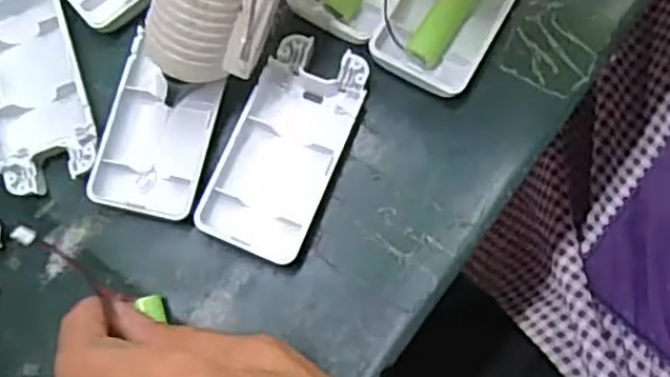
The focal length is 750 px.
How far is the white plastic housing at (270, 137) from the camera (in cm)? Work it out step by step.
Endpoints: (349, 49), (256, 257)
Actual span ~ 9.7 cm
Span in pixels = sqrt((349 - 256)**2 + (257 - 49)**2) = 228 px
Depth = focal length * actual span / span in pixels = 750 * 9.7 / 228 = 31.9 cm
